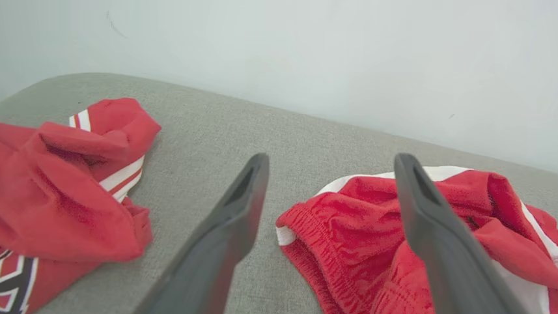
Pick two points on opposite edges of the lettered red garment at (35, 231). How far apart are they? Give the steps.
True span: about 9.7 cm
Edges: (35, 128), (35, 311)
Span in the image = 311 - 128 = 183 px
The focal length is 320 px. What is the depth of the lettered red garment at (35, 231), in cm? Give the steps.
Distance from the camera = focal length * true span / span in the image = 320 * 9.7 / 183 = 17.0 cm
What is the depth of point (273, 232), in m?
0.242
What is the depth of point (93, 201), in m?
0.164
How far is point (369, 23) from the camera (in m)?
0.471
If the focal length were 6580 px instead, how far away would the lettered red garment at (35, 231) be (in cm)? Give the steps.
Distance from the camera = focal length * true span / span in the image = 6580 * 9.7 / 183 = 348.8 cm
